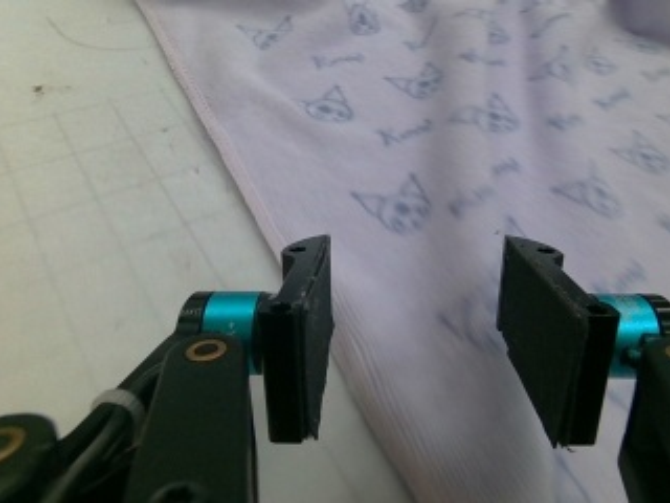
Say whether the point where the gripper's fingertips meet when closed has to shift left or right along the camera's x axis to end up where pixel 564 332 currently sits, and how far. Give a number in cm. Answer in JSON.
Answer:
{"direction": "right", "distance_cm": 2.0}

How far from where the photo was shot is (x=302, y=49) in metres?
0.23

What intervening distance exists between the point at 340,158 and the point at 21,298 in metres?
0.11

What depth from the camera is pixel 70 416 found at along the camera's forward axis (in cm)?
11.3

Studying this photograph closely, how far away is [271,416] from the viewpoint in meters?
0.08

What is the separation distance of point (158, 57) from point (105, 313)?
129mm

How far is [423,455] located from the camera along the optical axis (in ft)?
0.37

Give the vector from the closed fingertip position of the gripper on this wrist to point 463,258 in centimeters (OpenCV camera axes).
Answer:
(2.6, -0.5, 4.3)

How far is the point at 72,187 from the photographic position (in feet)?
0.51

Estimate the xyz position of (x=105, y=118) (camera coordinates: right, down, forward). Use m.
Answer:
(-0.086, -0.050, 0.179)

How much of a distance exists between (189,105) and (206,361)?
14.8 centimetres

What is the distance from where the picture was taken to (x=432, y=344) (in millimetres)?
134

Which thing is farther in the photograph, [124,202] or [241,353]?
[124,202]

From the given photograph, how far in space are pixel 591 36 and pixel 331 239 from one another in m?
0.24

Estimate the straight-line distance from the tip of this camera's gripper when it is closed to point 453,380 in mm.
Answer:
36

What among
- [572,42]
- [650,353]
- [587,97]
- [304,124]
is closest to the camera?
[650,353]

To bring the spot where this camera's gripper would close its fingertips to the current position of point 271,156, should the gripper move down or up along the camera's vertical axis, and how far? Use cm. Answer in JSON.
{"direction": "up", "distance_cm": 4.4}

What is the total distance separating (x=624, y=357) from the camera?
2.84 inches

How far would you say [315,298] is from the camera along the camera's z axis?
82mm

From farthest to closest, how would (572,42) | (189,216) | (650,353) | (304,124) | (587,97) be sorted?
(572,42)
(587,97)
(304,124)
(189,216)
(650,353)

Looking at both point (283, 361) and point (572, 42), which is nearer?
point (283, 361)

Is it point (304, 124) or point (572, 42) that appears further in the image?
point (572, 42)

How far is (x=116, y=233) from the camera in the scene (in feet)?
0.48

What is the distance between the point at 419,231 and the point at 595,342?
9.6cm

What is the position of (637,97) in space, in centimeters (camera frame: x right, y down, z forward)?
(16.9, -8.6, 23.9)

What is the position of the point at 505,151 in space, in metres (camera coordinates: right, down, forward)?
(0.075, -0.044, 0.194)

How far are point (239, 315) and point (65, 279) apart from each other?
8.2 centimetres
